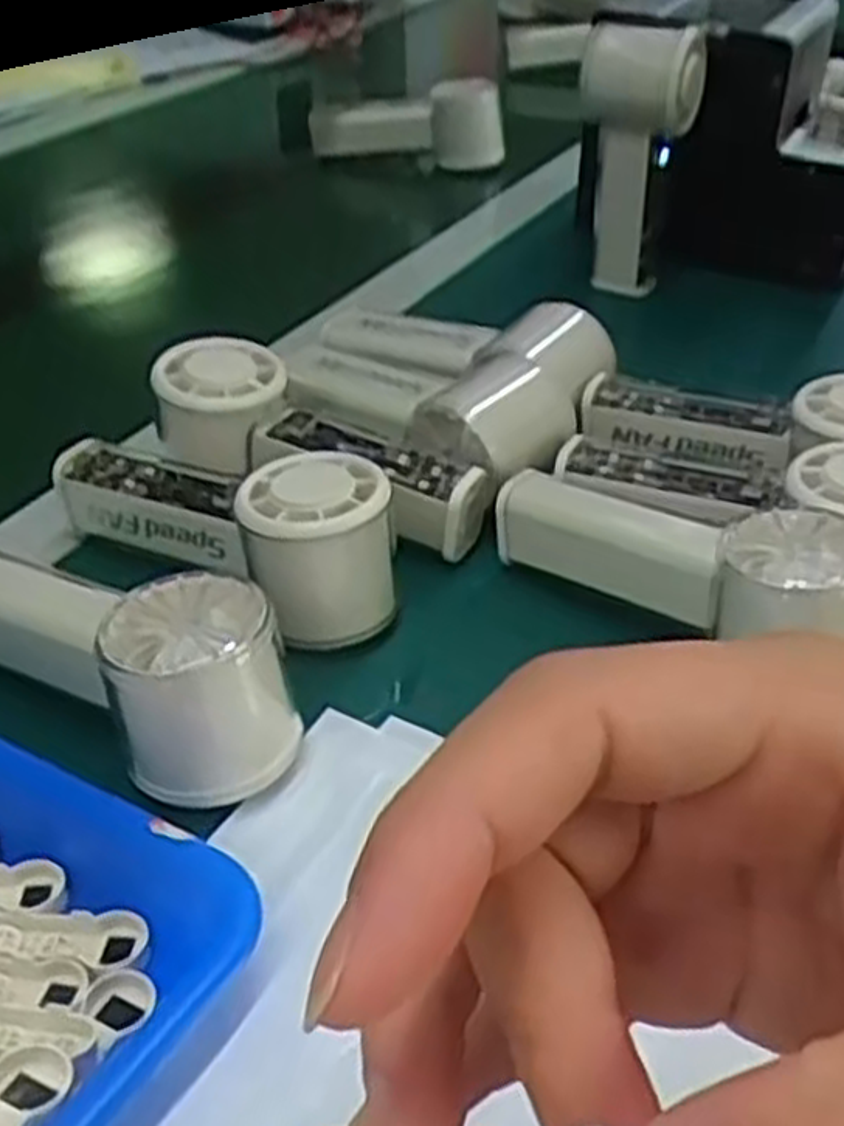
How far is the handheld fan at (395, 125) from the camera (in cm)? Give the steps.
Opposite edges: (311, 141), (502, 122)
Real size ≈ 15.2 cm
Apparent size = sqrt((502 - 311)^2 + (141 - 122)^2) = 192 px
Focal length ≈ 1150 px
Distance from the camera = focal length * real size / apparent size = 1150 * 15.2 / 192 = 91.0 cm
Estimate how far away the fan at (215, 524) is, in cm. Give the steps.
Opposite edges: (68, 519), (395, 537)
Real size ≈ 13.2 cm
Apparent size = sqrt((395 - 68)^2 + (537 - 519)^2) = 327 px
Distance from the camera = focal length * real size / apparent size = 1150 * 13.2 / 327 = 46.4 cm
